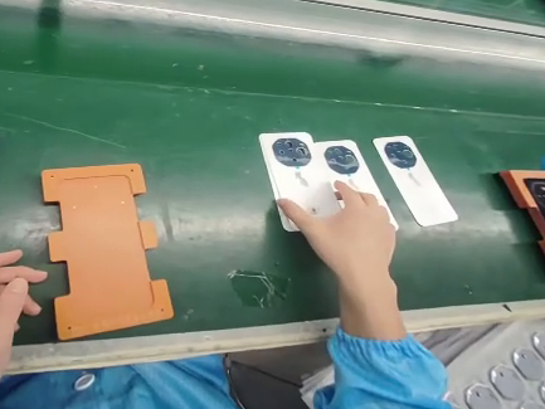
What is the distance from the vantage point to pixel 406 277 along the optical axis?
60.0 centimetres

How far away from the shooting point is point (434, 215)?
0.662 m

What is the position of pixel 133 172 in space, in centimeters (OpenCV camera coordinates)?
(-14.6, -3.9, 40.4)

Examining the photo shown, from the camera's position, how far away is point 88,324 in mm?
355

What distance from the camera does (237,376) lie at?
1215mm

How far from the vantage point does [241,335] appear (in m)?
0.461

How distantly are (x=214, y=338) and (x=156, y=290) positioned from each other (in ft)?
0.306

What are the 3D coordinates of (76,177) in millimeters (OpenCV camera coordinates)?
(-197, -29, 372)

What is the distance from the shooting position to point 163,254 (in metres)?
0.433

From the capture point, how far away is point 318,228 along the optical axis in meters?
0.473

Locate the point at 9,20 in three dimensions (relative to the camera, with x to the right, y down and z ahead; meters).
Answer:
(-0.329, -0.306, 0.385)

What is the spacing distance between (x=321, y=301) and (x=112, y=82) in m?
0.421

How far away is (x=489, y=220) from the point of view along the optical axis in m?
0.731

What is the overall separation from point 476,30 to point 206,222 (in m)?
0.940

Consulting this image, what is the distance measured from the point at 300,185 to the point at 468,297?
0.967 ft

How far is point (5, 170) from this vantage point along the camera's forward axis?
358 mm
